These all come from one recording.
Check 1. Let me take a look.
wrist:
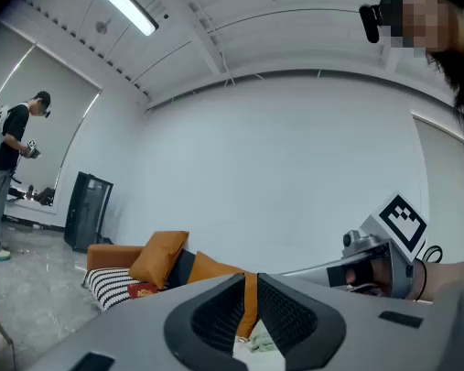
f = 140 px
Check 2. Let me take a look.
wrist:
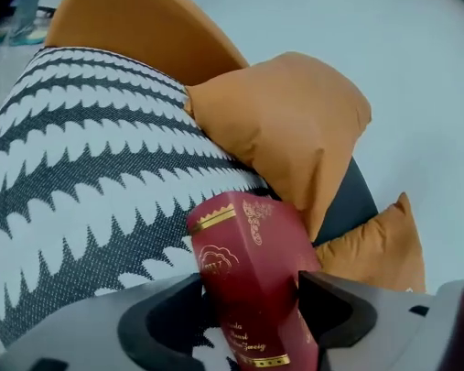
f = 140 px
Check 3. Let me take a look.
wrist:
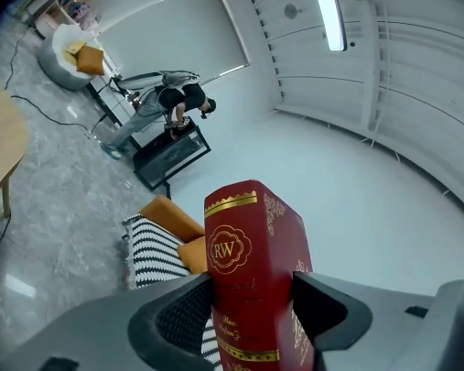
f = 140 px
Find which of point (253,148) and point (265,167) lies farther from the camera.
Point (253,148).

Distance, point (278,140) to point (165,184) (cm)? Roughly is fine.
About 199 cm.

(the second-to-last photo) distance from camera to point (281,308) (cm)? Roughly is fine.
About 6 cm.

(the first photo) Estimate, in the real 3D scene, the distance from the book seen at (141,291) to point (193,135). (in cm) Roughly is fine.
About 154 cm.

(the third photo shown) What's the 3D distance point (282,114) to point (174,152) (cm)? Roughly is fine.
About 213 cm.

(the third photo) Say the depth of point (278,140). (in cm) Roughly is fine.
About 196 cm.

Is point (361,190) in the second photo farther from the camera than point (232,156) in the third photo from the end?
No.

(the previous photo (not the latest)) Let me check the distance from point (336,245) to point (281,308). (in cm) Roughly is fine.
About 36 cm.

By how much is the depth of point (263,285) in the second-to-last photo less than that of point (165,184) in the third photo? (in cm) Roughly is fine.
227 cm.

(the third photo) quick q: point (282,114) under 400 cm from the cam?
Yes.

